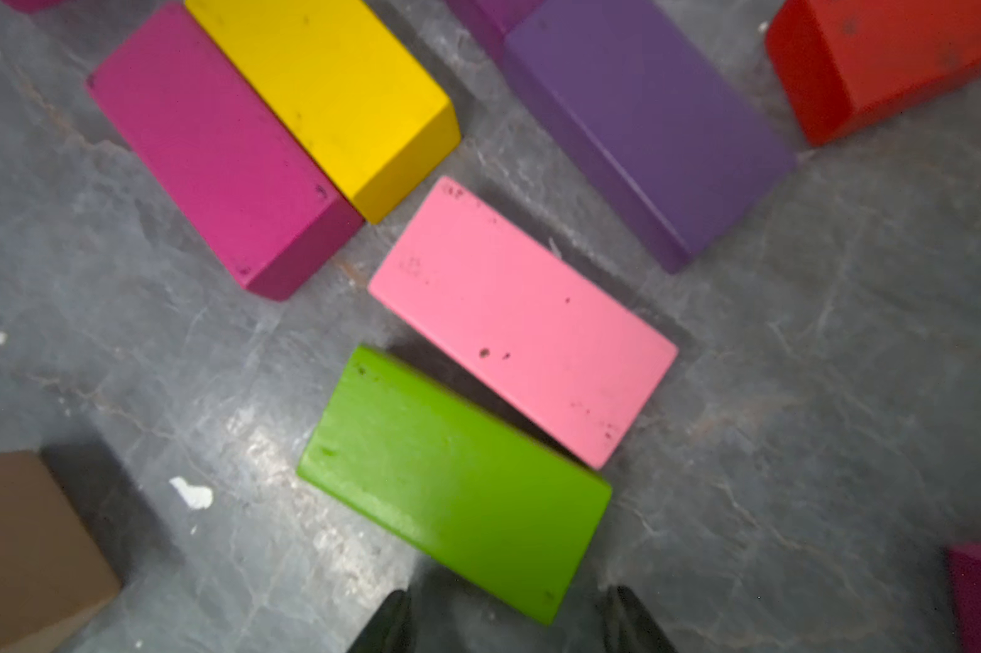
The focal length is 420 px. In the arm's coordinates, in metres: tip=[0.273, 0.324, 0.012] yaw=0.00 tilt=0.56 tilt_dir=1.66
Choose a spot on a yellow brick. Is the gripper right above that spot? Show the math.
Yellow brick: pixel (339, 78)
Going straight down, the gripper lands at: (512, 602)
Offset right in the image ≈ -0.038 m
Offset up in the image ≈ 0.108 m
Image right, in the arm's axes = (cos(yaw), sin(yaw)) = (cos(0.00), sin(0.00)) = (1.000, 0.000)
Image up, in the arm's axes = (-sin(yaw), cos(yaw)) = (0.000, 1.000)
Move = offset right * image right + offset up * image up = -0.038 * (1.000, 0.000) + 0.108 * (0.000, 1.000) = (-0.038, 0.108) m
New position = tip + move = (0.273, 0.324) + (-0.038, 0.108) = (0.235, 0.432) m
Length of the move = sqrt((-0.038)^2 + 0.108^2) = 0.114 m
Lined up (within 0.02 m)? 0.114 >= 0.02, so no
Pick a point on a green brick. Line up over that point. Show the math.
Green brick: pixel (443, 473)
Going straight down, the gripper lands at: (512, 602)
Offset right in the image ≈ -0.014 m
Offset up in the image ≈ 0.029 m
Image right, in the arm's axes = (cos(yaw), sin(yaw)) = (cos(0.00), sin(0.00)) = (1.000, 0.000)
Image up, in the arm's axes = (-sin(yaw), cos(yaw)) = (0.000, 1.000)
Move = offset right * image right + offset up * image up = -0.014 * (1.000, 0.000) + 0.029 * (0.000, 1.000) = (-0.014, 0.029) m
New position = tip + move = (0.273, 0.324) + (-0.014, 0.029) = (0.259, 0.353) m
Length of the move = sqrt((-0.014)^2 + 0.029^2) = 0.032 m
Already lined up (within 0.02 m)? 0.032 >= 0.02, so no
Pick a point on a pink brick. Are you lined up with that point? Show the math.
Pink brick: pixel (225, 159)
Going straight down, the gripper lands at: (512, 602)
Offset right in the image ≈ -0.063 m
Offset up in the image ≈ 0.092 m
Image right, in the arm's axes = (cos(yaw), sin(yaw)) = (cos(0.00), sin(0.00)) = (1.000, 0.000)
Image up, in the arm's axes = (-sin(yaw), cos(yaw)) = (0.000, 1.000)
Move = offset right * image right + offset up * image up = -0.063 * (1.000, 0.000) + 0.092 * (0.000, 1.000) = (-0.063, 0.092) m
New position = tip + move = (0.273, 0.324) + (-0.063, 0.092) = (0.210, 0.416) m
Length of the move = sqrt((-0.063)^2 + 0.092^2) = 0.112 m
Lined up (within 0.02 m)? 0.112 >= 0.02, so no
